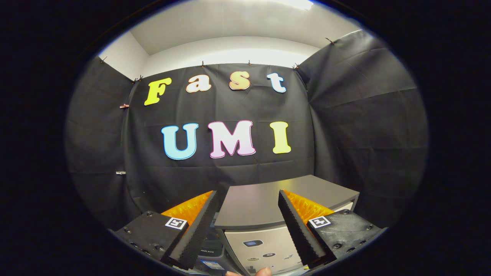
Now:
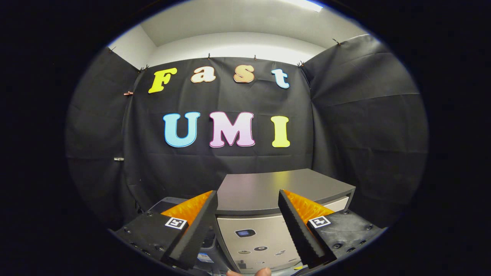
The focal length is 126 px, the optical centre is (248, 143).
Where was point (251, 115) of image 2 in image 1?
[249, 123]
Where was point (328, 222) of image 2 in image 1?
on the gripper
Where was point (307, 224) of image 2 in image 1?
on the gripper
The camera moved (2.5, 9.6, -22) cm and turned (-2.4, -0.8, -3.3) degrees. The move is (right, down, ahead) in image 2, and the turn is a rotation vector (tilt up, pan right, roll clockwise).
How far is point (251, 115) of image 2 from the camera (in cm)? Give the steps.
In image 1: (249, 123)
Lens distortion: small
Without the rotation = (249, 123) rotated by (2.4, 0.8, 3.3) degrees = (252, 118)
Disparity in y = 118 − 115 = 3 px, too small to triangulate
Estimated depth ≈ 101.8 cm
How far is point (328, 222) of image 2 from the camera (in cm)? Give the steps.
In image 1: it moves with the camera, so can't triangulate
Estimated depth ≈ 5.8 cm
